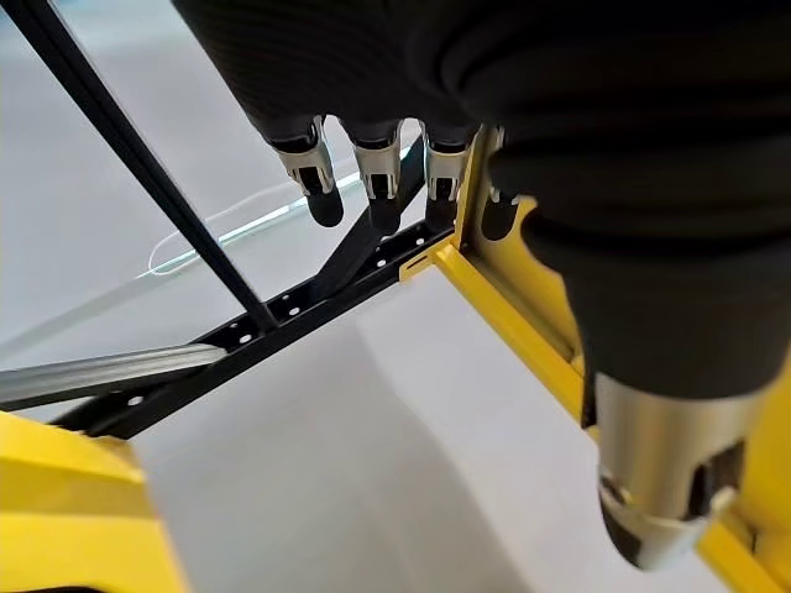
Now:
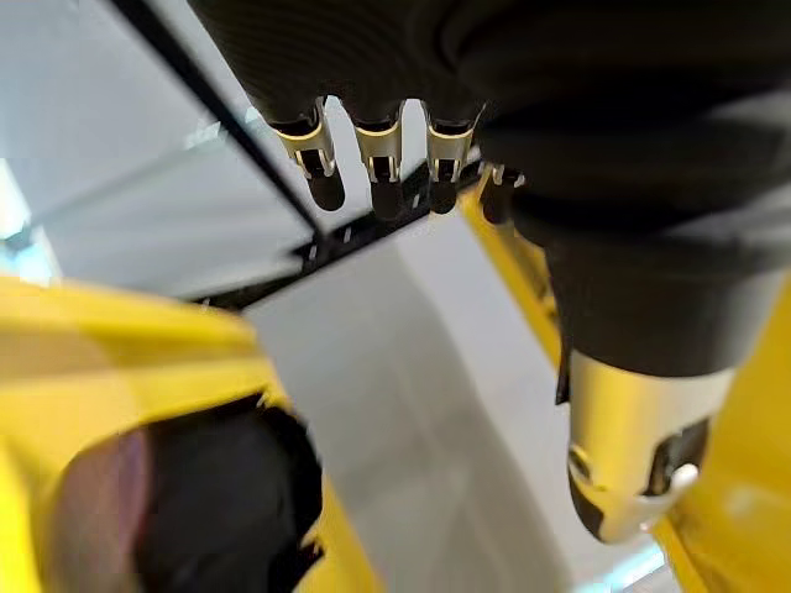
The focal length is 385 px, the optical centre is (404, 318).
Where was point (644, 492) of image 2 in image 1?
on the gripper
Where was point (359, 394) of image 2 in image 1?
[331, 511]
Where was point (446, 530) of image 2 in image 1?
out of view
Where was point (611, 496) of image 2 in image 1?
on the gripper
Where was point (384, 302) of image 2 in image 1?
[359, 376]
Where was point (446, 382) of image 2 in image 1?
[453, 476]
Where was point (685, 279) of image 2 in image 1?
on the gripper
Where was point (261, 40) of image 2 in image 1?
on the gripper
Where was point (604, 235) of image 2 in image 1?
on the gripper
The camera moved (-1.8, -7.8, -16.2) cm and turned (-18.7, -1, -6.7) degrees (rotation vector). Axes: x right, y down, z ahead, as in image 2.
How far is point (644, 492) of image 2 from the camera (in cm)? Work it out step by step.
Same point in image 1: it moves with the camera, so can't triangulate
Depth: about 10.3 cm
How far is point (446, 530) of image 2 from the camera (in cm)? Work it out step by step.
Same point in image 1: out of view, so can't triangulate
Depth: about 67.6 cm
